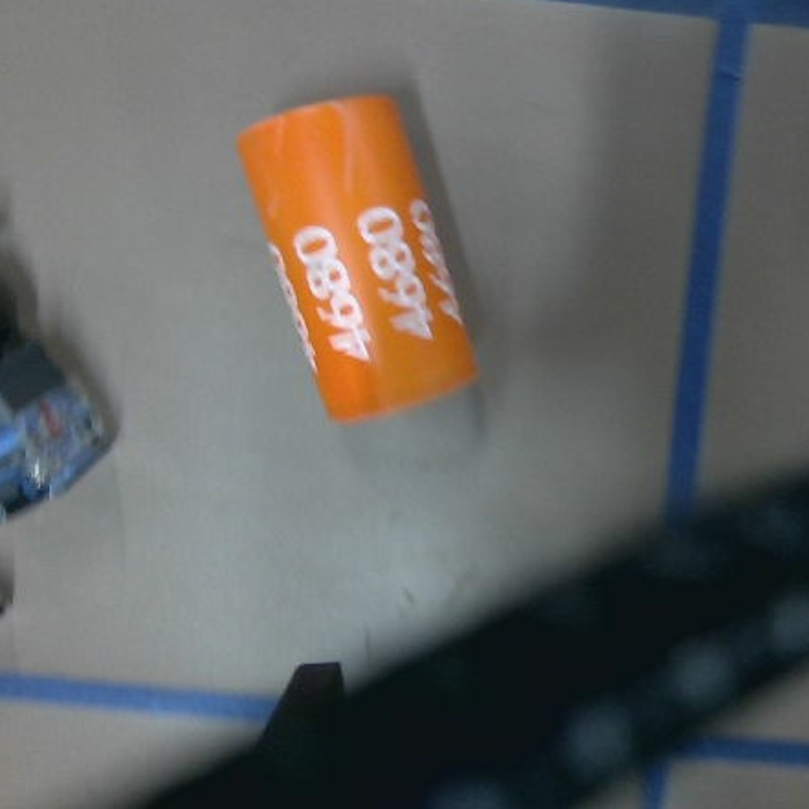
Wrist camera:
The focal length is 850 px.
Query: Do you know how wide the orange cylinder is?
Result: Approx. 0.044 m.
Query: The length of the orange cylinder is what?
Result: Approx. 0.083 m.
